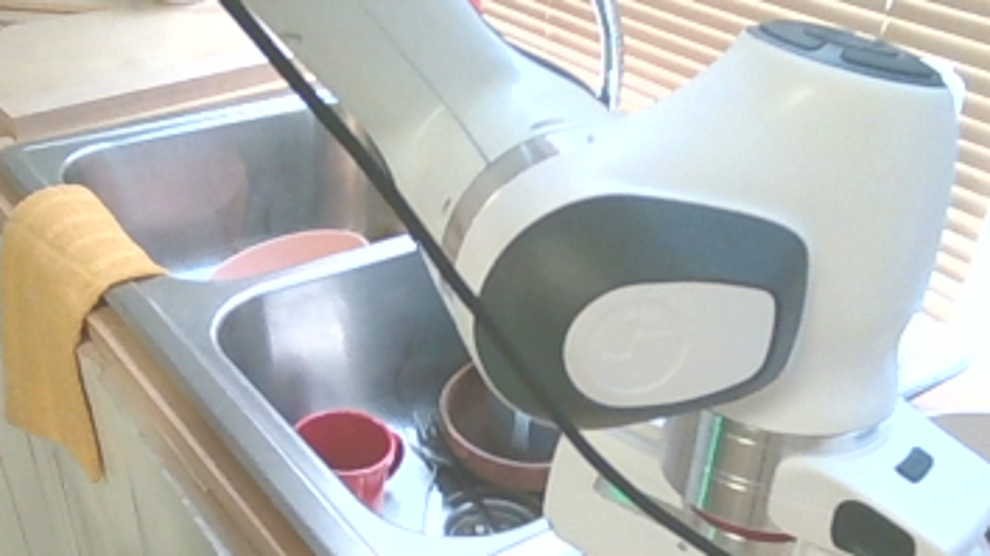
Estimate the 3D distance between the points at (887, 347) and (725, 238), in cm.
9.2
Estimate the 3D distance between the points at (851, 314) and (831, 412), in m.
0.040
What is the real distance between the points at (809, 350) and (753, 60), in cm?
9.9
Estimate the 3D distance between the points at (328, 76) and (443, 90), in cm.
4.4
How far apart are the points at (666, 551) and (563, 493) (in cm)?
5.8
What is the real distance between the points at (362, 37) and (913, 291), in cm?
21.1
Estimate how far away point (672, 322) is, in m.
0.346
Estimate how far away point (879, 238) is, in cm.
36.0
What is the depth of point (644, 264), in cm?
33.3
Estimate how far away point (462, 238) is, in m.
0.371
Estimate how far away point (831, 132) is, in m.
0.344
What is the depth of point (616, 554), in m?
0.517
